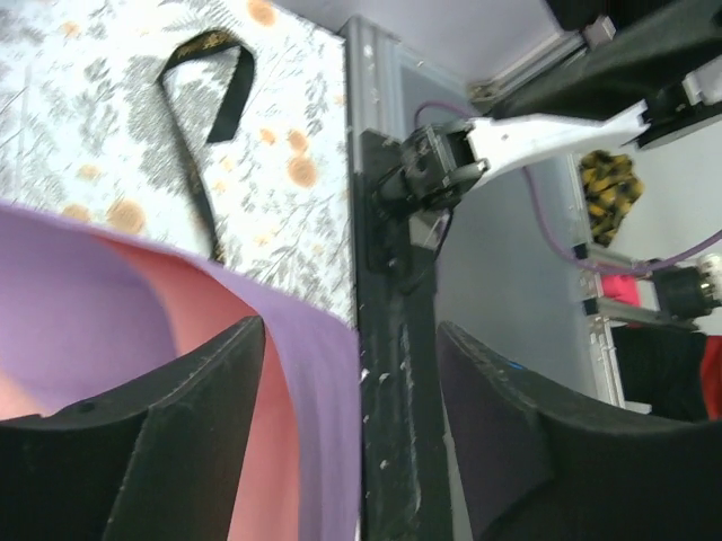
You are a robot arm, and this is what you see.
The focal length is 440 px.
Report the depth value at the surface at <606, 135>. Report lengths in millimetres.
Approximately 466 millimetres.
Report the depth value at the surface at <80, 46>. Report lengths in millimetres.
Approximately 411 millimetres.
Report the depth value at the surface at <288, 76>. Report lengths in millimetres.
Approximately 546 millimetres.
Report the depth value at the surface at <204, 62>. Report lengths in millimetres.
Approximately 483 millimetres.
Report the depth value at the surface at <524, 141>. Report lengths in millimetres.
Approximately 463 millimetres.
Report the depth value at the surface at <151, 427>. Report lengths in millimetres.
Approximately 69 millimetres.
